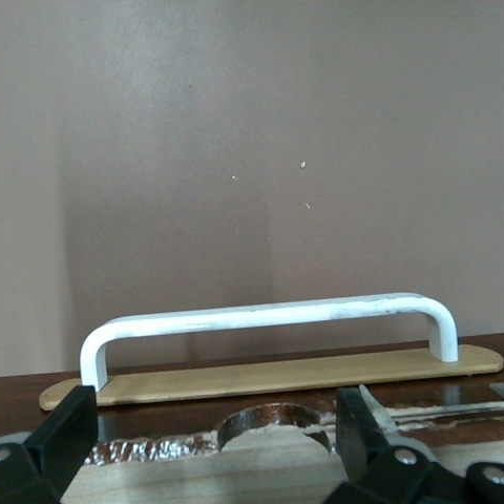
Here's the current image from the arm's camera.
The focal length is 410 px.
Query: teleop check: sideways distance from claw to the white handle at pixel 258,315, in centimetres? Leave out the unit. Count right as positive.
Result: 1.8
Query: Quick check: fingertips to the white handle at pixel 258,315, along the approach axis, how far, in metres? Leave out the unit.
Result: 0.027
